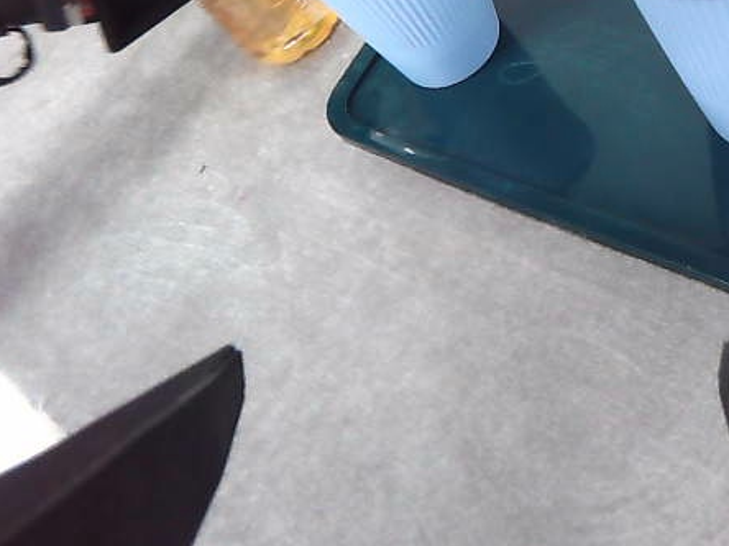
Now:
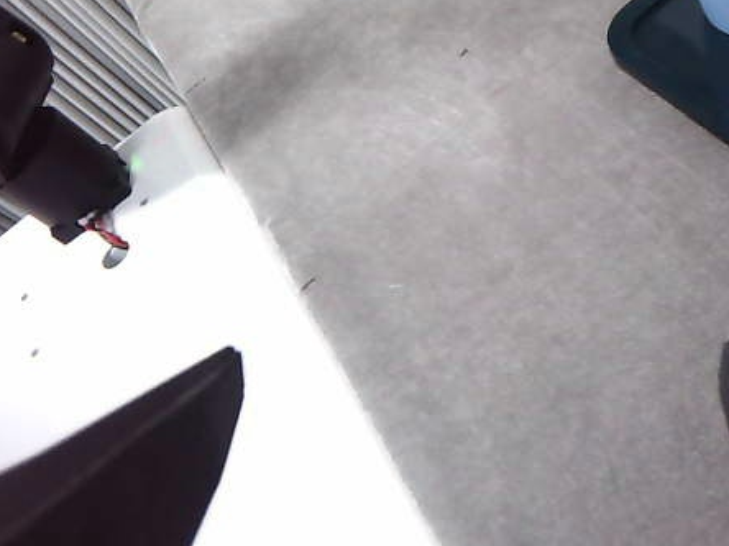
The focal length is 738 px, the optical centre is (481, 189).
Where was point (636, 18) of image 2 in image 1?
[349, 94]
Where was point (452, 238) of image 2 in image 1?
hidden
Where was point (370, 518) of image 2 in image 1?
out of view
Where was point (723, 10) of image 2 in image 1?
[416, 68]
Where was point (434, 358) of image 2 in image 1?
[236, 483]
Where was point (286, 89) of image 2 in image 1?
[33, 258]
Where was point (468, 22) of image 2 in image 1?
[201, 138]
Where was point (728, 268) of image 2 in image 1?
[476, 297]
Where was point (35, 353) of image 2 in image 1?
out of view
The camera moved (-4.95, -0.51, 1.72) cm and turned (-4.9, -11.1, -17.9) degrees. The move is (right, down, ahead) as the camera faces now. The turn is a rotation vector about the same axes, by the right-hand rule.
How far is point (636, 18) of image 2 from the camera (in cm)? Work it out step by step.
In image 1: (349, 94)
Lens distortion: small
Corrected for the turn = (349, 94) rotated by (4.9, 11.1, 17.9) degrees = (536, 17)
Disparity in x = 536 - 636 = -100 px
Pixels from centre = 536 - 481 = 55 px
Depth = (focal length * move right - pixels from centre * move ahead) / disparity = (738 * (-4.95) - 55 * 1.72) / (-100) = (-3653.1 - 94.6) / (-100) = -3747.7 / (-100) = 37.5 cm
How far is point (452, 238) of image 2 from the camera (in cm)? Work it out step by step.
In image 1: hidden, so can't triangulate
Depth by eye: about 35.6 cm
